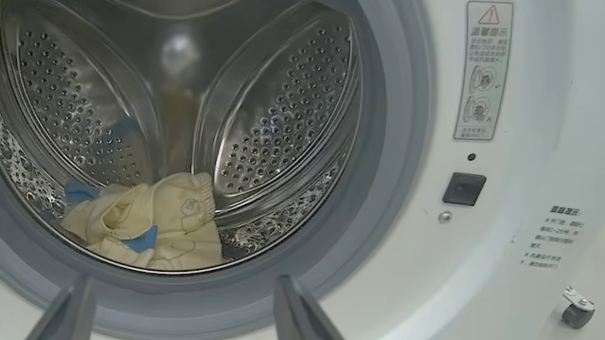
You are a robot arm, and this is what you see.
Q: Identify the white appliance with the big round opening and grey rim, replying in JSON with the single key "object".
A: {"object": "washing machine"}
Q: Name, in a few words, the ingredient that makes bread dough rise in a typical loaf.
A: yeast
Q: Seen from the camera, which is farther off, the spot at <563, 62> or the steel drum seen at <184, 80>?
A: steel drum seen at <184, 80>
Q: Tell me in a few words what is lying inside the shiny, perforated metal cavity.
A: pale yellow and blue fabric
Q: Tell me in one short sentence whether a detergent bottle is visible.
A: No, there is no detergent bottle in view.
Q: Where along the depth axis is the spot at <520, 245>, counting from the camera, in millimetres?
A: 351
